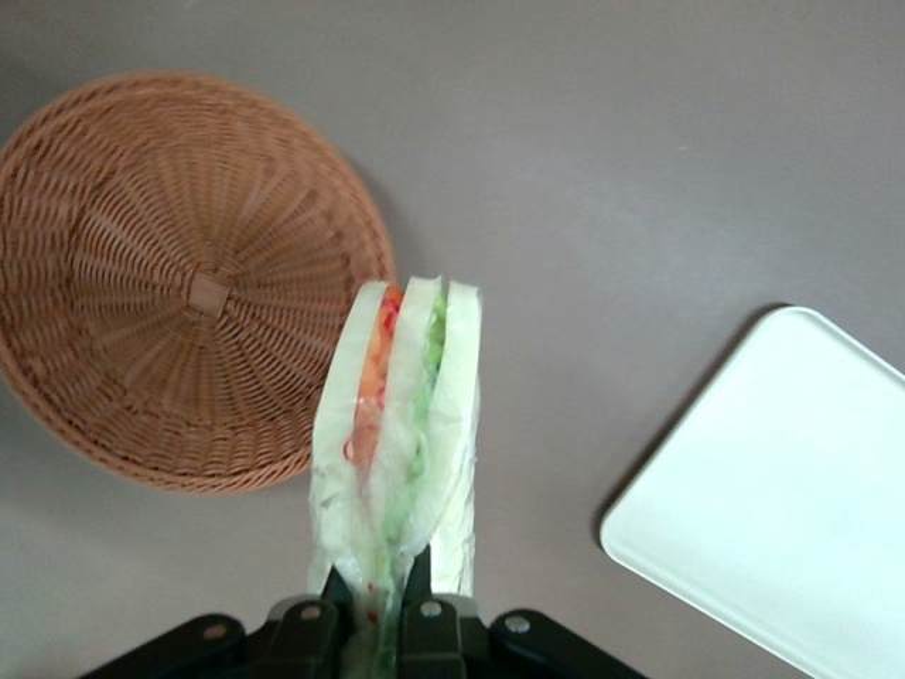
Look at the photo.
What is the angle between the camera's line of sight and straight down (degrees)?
13
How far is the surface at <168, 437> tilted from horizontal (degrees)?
59
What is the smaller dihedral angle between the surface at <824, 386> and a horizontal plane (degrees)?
1
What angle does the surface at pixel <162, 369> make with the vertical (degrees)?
89
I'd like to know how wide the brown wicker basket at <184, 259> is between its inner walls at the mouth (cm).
26.9
